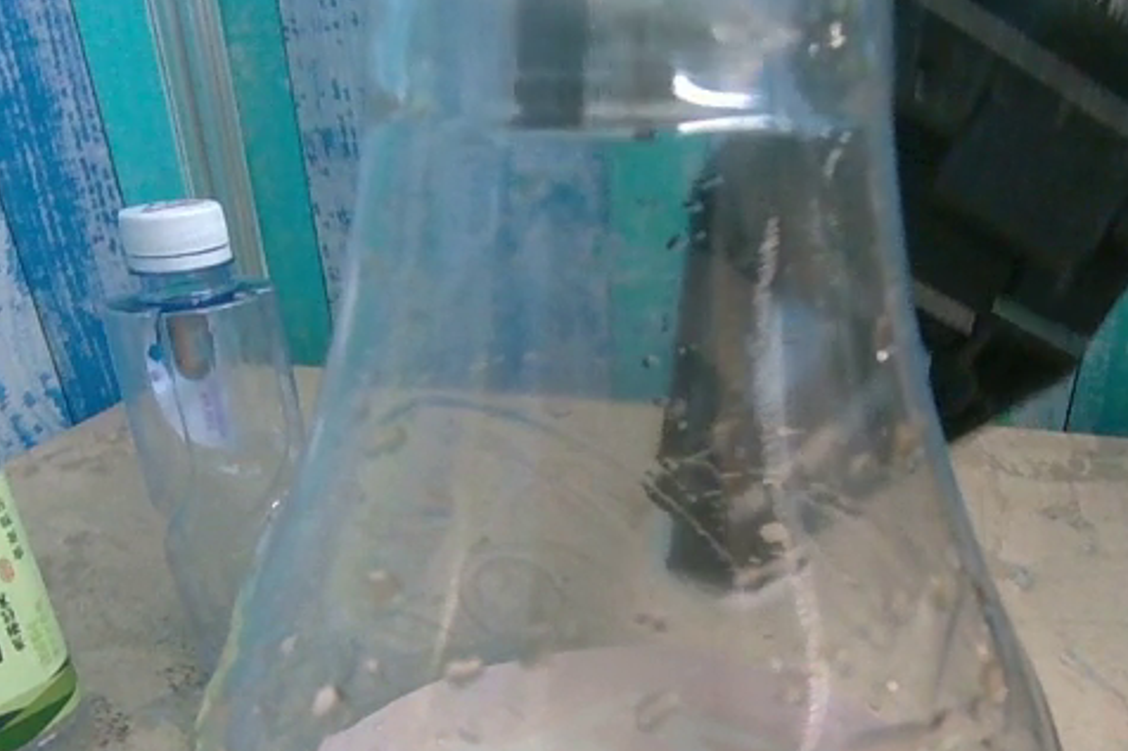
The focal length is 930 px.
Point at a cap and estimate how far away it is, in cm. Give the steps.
Position in the image: (167, 233)
Opposite edges: (172, 203), (177, 272)
Span in pixels = sqrt((177 - 172)^2 + (272 - 203)^2) = 69 px
Physical span: about 2.1 cm
Depth = focal length * physical span / span in pixels = 930 * 2.1 / 69 = 28.3 cm
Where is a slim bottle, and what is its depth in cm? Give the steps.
Position in the image: (197, 339)
Opposite edges: (168, 201), (246, 573)
Span in pixels = sqrt((246 - 168)^2 + (573 - 201)^2) = 380 px
Physical span: about 12.9 cm
Depth = focal length * physical span / span in pixels = 930 * 12.9 / 380 = 31.6 cm
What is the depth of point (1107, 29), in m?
0.14
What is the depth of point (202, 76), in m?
0.68
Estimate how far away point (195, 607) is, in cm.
34.5
